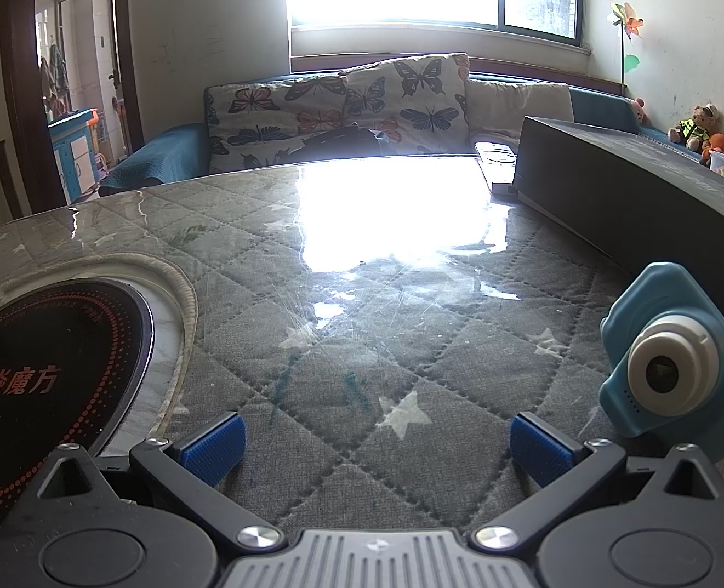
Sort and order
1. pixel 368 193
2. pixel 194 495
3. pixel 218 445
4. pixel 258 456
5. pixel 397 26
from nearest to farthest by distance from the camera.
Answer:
1. pixel 194 495
2. pixel 218 445
3. pixel 258 456
4. pixel 368 193
5. pixel 397 26

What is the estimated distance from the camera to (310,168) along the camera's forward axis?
0.494m

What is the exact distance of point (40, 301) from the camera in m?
0.275

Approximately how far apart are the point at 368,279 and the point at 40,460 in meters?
0.231

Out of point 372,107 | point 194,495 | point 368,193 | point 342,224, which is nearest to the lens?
point 194,495

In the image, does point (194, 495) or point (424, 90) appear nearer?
point (194, 495)

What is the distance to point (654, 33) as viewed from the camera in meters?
1.670

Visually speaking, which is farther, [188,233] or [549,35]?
[549,35]

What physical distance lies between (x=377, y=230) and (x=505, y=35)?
2.918 metres

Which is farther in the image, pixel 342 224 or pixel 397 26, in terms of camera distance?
pixel 397 26

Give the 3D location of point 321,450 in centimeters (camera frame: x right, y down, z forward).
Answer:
(-1.7, 6.4, 15.9)

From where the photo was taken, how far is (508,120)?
182.1 centimetres

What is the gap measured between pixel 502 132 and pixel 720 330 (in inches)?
77.96

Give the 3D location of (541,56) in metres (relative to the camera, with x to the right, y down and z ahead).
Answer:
(1.319, -1.817, 2.481)

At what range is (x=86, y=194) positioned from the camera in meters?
2.930

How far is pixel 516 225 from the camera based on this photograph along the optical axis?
13.53 inches

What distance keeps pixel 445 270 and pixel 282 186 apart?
241 mm

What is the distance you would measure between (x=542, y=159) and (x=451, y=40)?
8.617 ft

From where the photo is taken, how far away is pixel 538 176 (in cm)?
34.5

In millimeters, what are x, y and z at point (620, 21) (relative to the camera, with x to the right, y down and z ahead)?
(1667, -1849, 1839)

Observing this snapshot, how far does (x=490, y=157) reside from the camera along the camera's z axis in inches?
18.93

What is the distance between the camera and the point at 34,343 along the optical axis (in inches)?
8.96

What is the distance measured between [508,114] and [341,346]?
199.1cm
